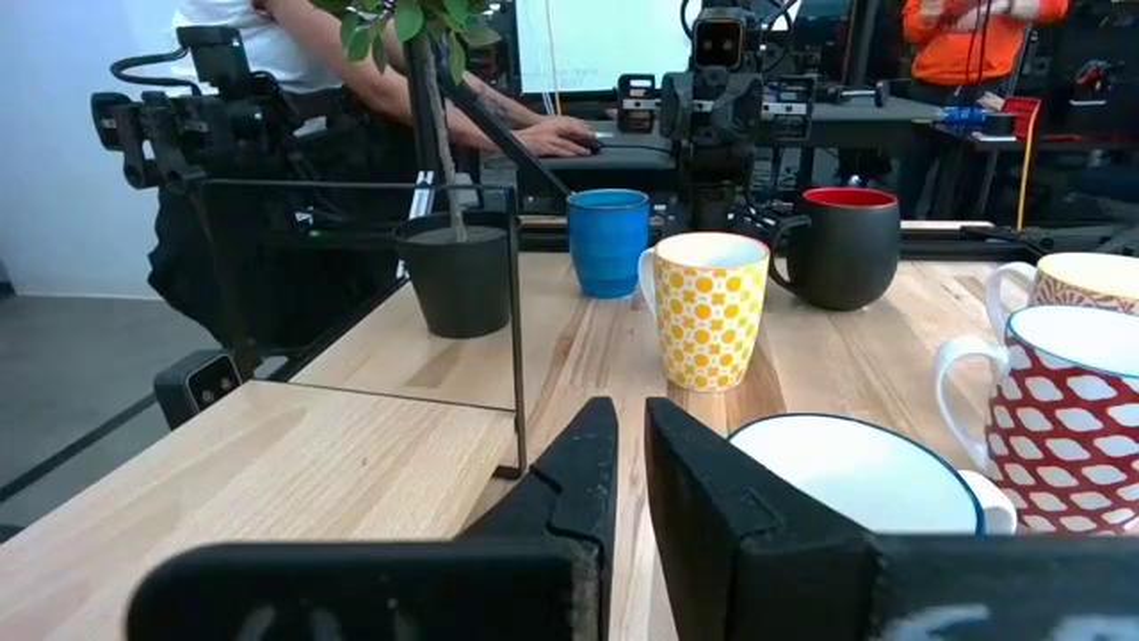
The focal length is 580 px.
Input: If you covered the half of the photo that doesn't show the handle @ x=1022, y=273, which half would stay visible, right or left?
Output: Right.
Input: Which is horizontally closer to the image's right edge, the handle or the blue mug @ x=607, y=212?
Output: The handle.
Input: Which way, right or left in the image, would the yellow-dotted mug @ x=702, y=269 be shoved if the red-and-white patterned mug @ x=1058, y=451 were pushed straight into it?
Output: Left.
Input: Pushing the red-and-white patterned mug @ x=1058, y=451 over toward the blue mug @ x=607, y=212: left or right, camera view?
Output: Left.
Input: Scanning the photo from top to bottom, which of the yellow-dotted mug @ x=702, y=269 or the red-and-white patterned mug @ x=1058, y=451 would you reach last?
Output: The red-and-white patterned mug.
